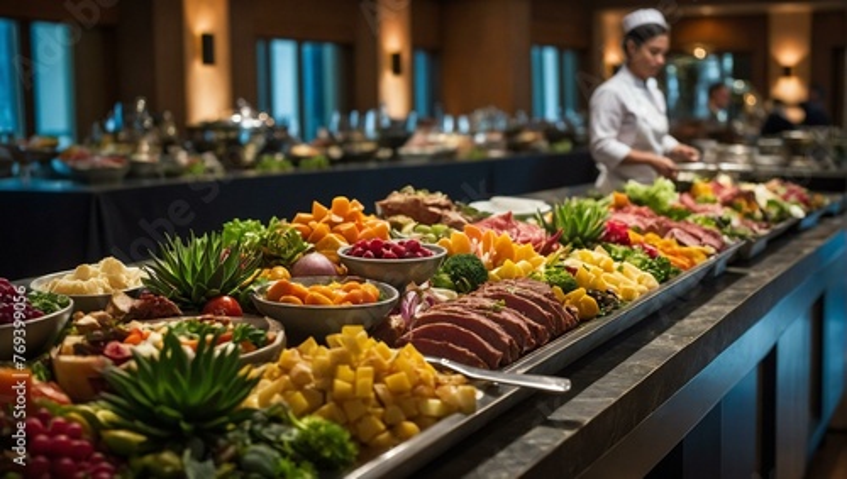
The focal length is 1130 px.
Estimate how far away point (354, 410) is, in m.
1.521
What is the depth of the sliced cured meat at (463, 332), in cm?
191.5
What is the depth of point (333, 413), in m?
1.527
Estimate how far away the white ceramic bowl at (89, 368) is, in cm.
158.8
